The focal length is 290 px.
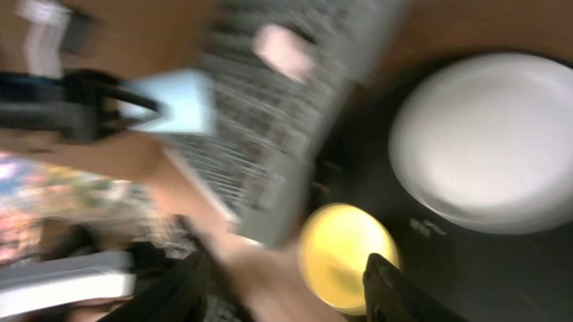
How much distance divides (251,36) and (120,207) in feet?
6.931

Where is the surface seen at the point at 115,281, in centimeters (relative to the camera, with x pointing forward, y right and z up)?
(45.1, -26.3, -19.0)

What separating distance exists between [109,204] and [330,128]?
227.2 centimetres

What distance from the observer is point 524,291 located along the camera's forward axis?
270 millimetres

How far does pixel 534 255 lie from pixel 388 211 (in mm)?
148

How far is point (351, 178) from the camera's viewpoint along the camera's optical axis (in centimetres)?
43.0

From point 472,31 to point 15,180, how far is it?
95.96 inches

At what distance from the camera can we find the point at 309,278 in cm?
37.4

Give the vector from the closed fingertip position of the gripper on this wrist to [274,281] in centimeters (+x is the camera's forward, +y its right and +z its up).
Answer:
(37.9, -1.5, -16.3)

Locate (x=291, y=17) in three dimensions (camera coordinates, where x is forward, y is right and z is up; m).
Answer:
(0.566, 0.015, 0.279)

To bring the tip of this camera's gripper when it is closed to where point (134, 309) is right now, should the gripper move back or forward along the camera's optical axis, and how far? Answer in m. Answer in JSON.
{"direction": "back", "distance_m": 0.036}

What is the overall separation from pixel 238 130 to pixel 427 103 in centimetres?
36.6

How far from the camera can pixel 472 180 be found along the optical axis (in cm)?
32.2

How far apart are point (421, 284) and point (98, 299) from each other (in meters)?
0.484

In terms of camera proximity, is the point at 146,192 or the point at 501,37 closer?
the point at 501,37

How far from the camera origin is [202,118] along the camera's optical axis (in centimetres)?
33.9

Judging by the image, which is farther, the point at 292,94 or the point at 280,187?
the point at 292,94

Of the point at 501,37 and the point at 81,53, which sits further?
the point at 501,37

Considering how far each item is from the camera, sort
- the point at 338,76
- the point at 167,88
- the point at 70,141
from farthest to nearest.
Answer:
the point at 338,76 > the point at 167,88 > the point at 70,141

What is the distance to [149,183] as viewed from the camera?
0.917m

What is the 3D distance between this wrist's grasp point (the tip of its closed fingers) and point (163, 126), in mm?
288

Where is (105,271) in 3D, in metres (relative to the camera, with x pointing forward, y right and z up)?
(0.442, -0.274, -0.171)

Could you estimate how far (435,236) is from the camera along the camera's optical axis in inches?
13.09

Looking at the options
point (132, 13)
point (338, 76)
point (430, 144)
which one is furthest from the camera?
point (132, 13)

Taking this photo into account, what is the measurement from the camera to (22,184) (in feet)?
6.056

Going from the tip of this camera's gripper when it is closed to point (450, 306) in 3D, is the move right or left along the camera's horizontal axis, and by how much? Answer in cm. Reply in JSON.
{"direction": "right", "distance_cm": 17.6}

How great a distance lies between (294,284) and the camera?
0.446m
